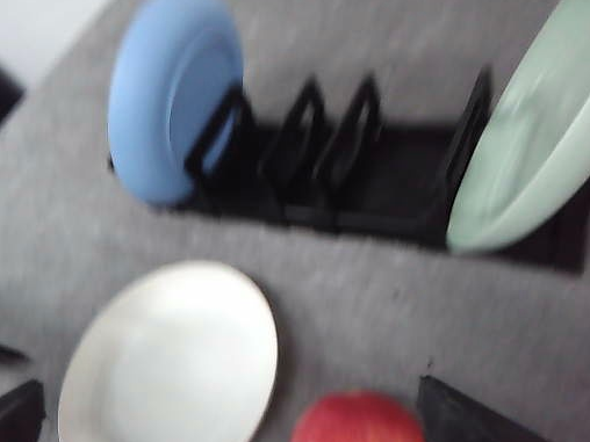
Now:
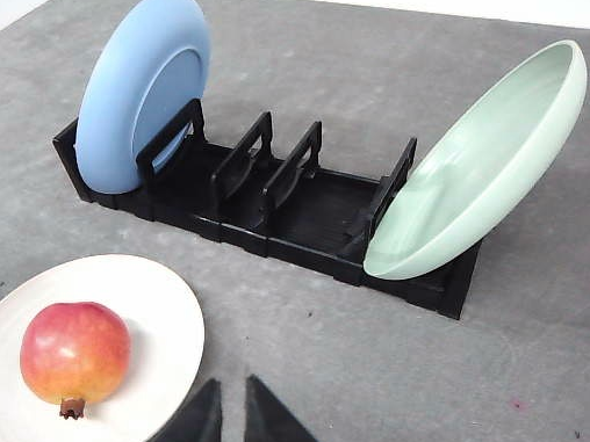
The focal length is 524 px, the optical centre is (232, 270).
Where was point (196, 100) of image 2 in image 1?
[235, 83]
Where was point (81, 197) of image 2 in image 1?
[151, 207]
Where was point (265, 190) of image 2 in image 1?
[316, 172]
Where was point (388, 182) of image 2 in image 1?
[460, 128]
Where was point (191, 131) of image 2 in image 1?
[238, 116]
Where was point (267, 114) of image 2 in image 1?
[310, 81]
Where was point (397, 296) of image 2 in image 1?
[499, 257]
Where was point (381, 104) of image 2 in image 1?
[454, 22]
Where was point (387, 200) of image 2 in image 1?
[465, 148]
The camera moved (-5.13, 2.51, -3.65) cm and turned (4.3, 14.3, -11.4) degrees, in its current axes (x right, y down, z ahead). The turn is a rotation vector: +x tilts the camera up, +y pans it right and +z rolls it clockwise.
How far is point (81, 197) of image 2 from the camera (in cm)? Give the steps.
In image 1: (151, 207)
Lens distortion: small
Corrected for the turn = (151, 207) rotated by (-4.3, -14.3, 11.4) degrees = (22, 214)
Parallax in x = 22 − 81 = -59 px
Pixels from centre = 22 − 232 = -210 px
Depth = (focal length × move right − pixels from centre × move ahead) / parallax = (524 × (-5.13) − (-210) × (-3.65)) / (-59) = (-2688.12 − 766.5) / (-59) = -3454.62 / (-59) = 58.6 cm
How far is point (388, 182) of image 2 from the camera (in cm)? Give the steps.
In image 1: (460, 128)
Lens distortion: small
Corrected for the turn = (460, 128) rotated by (-4.3, -14.3, 11.4) degrees = (333, 209)
Parallax in x = 333 − 388 = -55 px
Pixels from centre = 333 − 232 = 101 px
Depth = (focal length × move right − pixels from centre × move ahead) / parallax = (524 × (-5.13) − 101 × (-3.65)) / (-55) = (-2688.12 − (-368.65)) / (-55) = -2319.47 / (-55) = 42.2 cm
